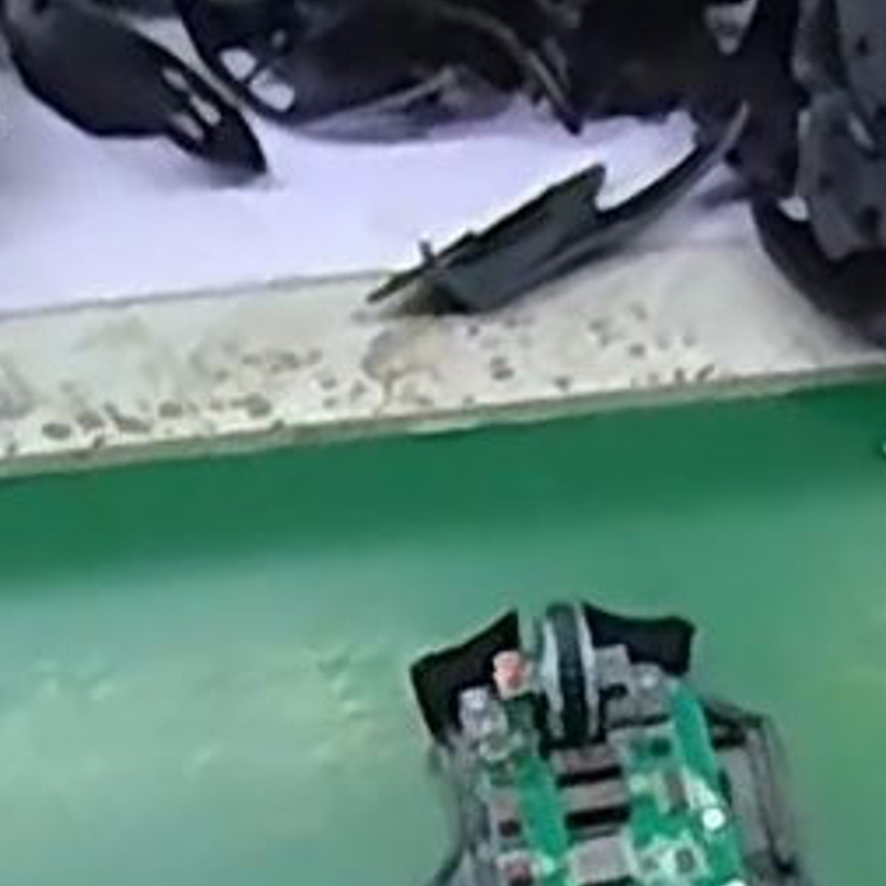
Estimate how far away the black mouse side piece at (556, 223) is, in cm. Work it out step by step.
Edge pixels: (372, 304), (746, 121)
Actual span ≈ 10.3 cm
Span in pixels = sqrt((746 - 372)^2 + (304 - 121)^2) = 416 px
Focal length ≈ 2220 px
Distance = focal length * actual span / span in pixels = 2220 * 10.3 / 416 = 55.0 cm
